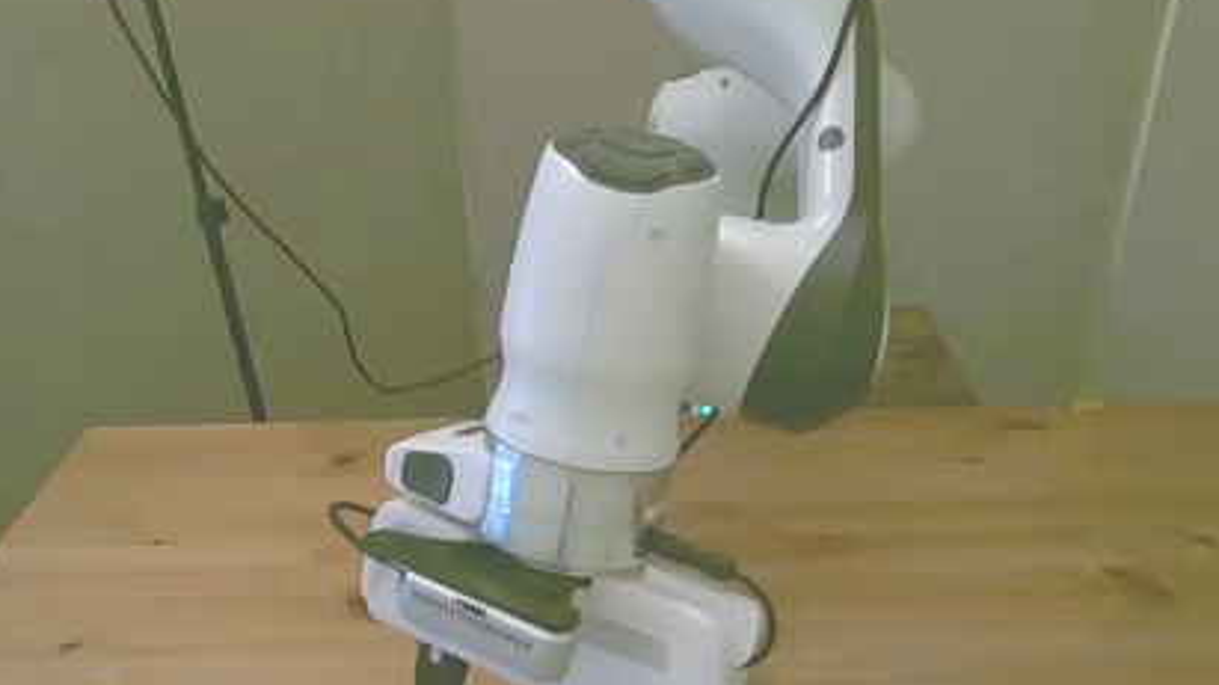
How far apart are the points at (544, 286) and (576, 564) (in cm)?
12.0
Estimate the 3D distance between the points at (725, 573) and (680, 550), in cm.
2.3
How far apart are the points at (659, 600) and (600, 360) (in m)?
0.109
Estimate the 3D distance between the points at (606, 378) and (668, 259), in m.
0.053
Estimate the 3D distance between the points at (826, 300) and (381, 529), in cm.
23.8
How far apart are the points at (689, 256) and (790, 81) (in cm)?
21.4
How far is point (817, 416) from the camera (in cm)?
55.1
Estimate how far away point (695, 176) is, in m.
0.461
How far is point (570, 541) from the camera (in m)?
0.494
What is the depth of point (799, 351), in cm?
53.1
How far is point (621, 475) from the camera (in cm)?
49.0
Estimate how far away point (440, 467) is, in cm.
52.4
